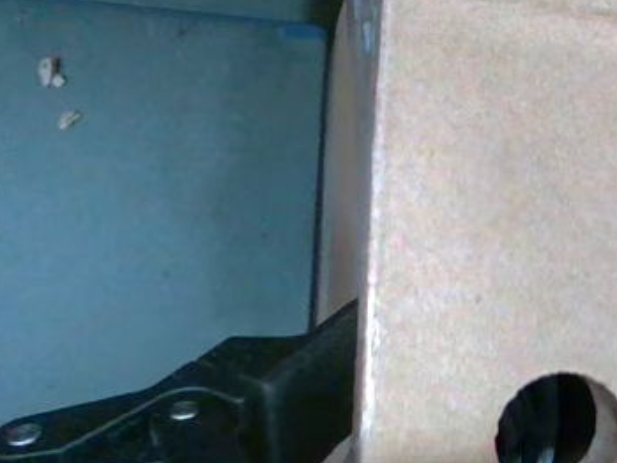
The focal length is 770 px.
So is the surface at (271, 205) further from the camera than 70 cm, would you say? Return a boolean.
Answer:
false
What's the distance from my viewpoint to the surface at (32, 276)?
Answer:
28.3 cm
Along the viewing direction, how far away is the surface at (278, 267)?
Answer:
28.5 cm
What's the range from the camera to the surface at (48, 214)?
Answer:
28.1 cm
Please report the distance between the lens and the surface at (179, 237).
Answer:
28.2 cm
Are the camera and the surface at (152, 135) separated by more than 50 cm? Return a boolean.
Answer:
false
If you stretched a string from the surface at (234, 29) straight to the surface at (48, 214), how long would it be?
Answer:
9.0 cm
Less than 20 cm between the lens and the surface at (234, 29)? Return a boolean.
Answer:
false
